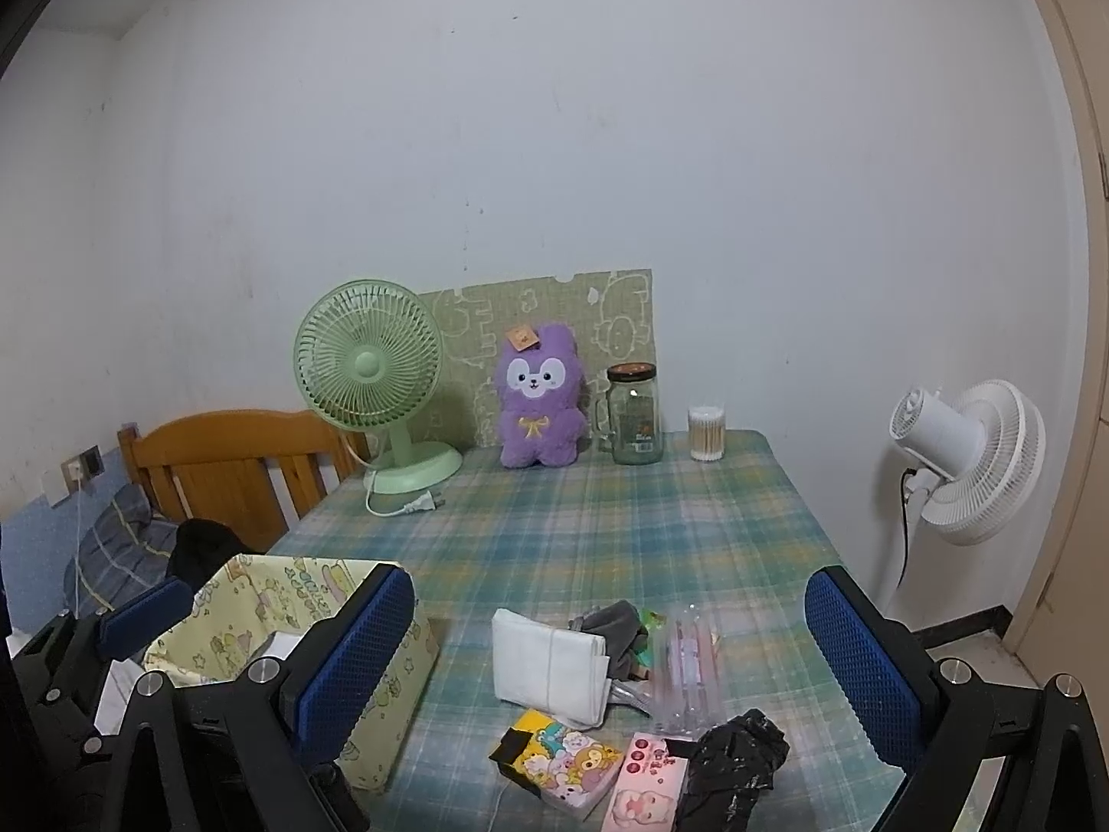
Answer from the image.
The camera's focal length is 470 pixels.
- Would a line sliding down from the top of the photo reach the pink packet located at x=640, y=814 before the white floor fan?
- No
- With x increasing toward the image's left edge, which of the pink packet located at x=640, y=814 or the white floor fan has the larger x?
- The pink packet
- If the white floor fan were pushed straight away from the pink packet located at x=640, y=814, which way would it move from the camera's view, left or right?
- Right
